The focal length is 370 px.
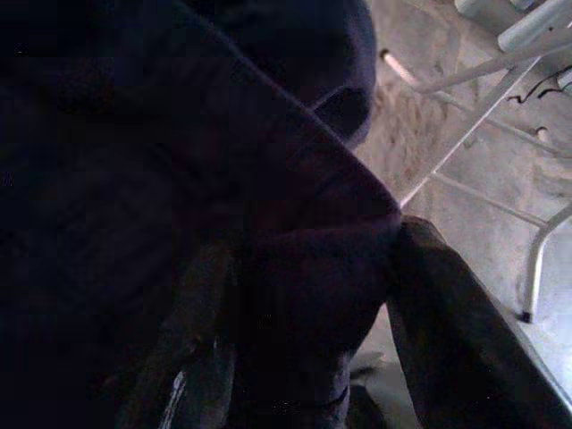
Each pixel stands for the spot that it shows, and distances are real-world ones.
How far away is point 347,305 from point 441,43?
1.29 m

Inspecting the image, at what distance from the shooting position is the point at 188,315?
62 millimetres

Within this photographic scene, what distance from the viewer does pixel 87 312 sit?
0.317 ft

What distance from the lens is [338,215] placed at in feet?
0.28

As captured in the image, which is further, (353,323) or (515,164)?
(515,164)

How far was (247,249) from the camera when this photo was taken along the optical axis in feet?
0.28

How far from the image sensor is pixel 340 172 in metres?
0.09

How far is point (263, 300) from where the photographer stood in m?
0.08

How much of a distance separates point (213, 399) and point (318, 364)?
0.089 ft

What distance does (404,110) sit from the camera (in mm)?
1014

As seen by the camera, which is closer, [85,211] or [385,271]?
[385,271]

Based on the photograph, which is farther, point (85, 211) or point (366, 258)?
point (85, 211)

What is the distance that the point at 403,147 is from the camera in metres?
0.98

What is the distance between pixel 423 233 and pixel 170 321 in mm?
55

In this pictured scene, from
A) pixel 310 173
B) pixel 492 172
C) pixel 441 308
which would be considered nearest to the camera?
pixel 441 308

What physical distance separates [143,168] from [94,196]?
0.052 ft

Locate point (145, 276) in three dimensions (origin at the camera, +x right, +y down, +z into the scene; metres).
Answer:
(-0.040, 0.018, 0.100)

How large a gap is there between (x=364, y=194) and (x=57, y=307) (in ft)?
0.28

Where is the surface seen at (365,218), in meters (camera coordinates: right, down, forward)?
(0.018, 0.001, 0.082)

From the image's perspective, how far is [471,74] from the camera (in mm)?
712

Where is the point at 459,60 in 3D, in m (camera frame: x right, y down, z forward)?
(0.546, -0.487, 1.136)

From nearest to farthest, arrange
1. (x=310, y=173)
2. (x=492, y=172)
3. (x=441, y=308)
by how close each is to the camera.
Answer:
1. (x=441, y=308)
2. (x=310, y=173)
3. (x=492, y=172)
